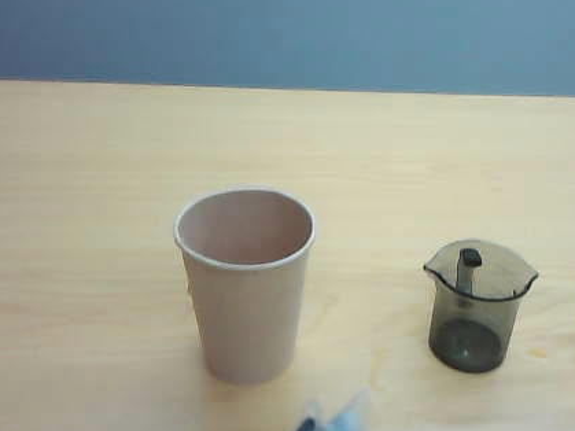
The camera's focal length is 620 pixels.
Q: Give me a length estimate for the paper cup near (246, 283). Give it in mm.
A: 111 millimetres.
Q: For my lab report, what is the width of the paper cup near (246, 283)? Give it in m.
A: 0.059 metres.
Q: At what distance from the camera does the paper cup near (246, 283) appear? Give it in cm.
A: 30.6 centimetres.
